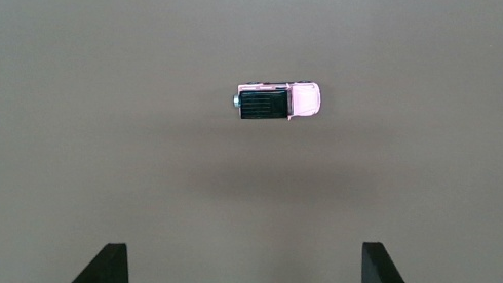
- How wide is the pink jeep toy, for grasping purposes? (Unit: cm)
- 5.1 cm
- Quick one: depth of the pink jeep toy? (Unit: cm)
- 59.0 cm
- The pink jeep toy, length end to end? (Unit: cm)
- 13.1 cm
